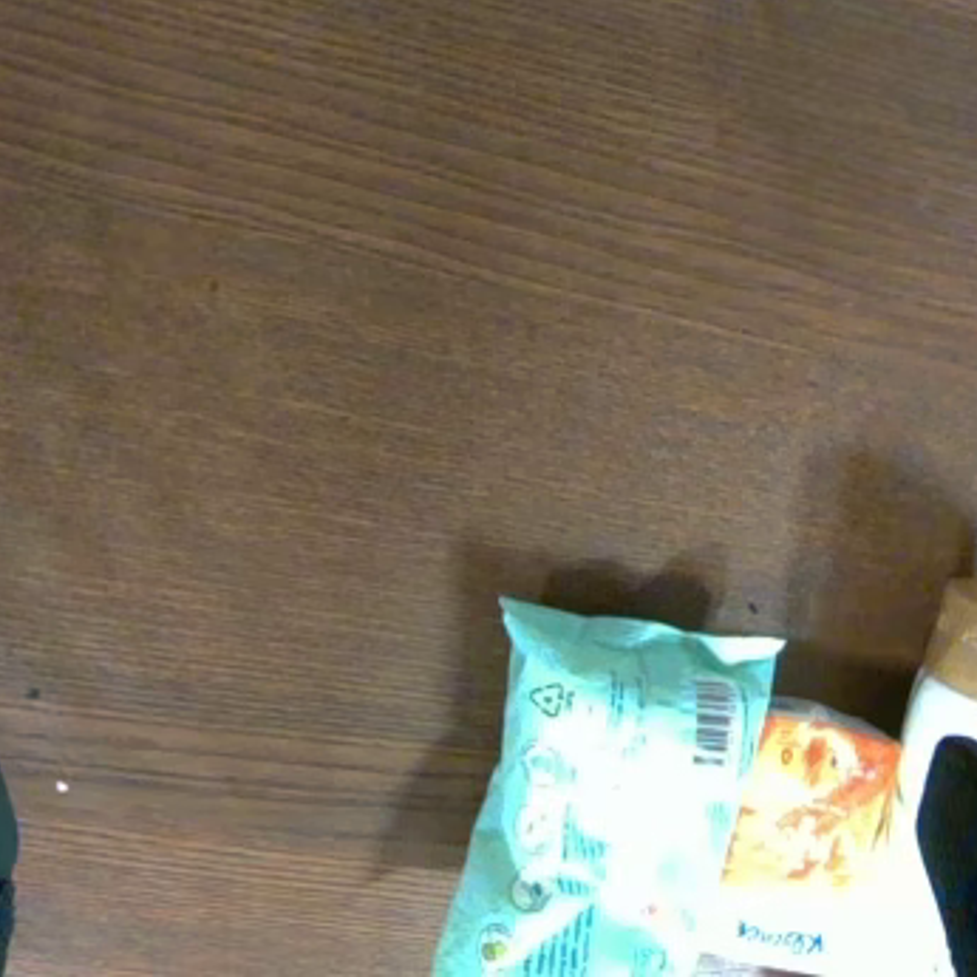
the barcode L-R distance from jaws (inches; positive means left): -3
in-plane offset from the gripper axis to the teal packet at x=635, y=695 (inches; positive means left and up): -2, -4
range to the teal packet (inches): 10
